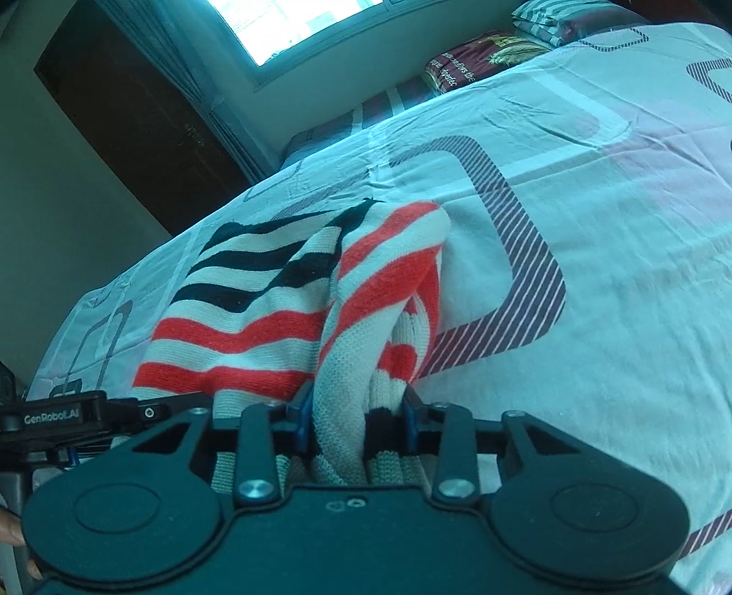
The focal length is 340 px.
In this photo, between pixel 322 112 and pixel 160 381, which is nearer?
pixel 160 381

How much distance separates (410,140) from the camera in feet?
1.12

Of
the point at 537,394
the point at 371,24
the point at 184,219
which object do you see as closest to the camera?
the point at 537,394

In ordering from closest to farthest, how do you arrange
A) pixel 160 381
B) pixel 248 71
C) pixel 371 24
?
pixel 160 381 < pixel 371 24 < pixel 248 71

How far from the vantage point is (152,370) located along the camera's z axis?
0.17 metres

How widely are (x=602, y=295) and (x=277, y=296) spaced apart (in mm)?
172

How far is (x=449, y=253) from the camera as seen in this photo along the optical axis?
0.21m

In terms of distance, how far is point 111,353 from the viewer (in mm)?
438

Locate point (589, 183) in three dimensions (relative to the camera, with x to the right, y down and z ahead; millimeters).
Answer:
(156, -87, 182)

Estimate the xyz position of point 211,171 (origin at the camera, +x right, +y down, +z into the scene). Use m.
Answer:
(-0.964, -0.906, 1.930)

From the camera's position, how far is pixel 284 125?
1.71 meters

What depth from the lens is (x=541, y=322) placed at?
0.495 feet

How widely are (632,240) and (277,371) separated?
20.4 centimetres

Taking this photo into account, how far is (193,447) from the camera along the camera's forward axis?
2.66 inches

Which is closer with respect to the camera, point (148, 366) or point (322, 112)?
point (148, 366)

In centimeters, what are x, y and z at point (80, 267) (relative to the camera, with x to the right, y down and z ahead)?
(-178.0, -28.1, 161.9)

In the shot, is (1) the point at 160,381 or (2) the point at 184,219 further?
(2) the point at 184,219

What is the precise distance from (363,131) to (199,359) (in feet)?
1.28

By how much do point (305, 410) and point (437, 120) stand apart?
0.36 m

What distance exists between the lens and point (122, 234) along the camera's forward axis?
197.9 cm

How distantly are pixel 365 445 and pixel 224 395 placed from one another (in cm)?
7.8

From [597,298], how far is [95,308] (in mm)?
946

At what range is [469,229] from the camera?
21.4 cm
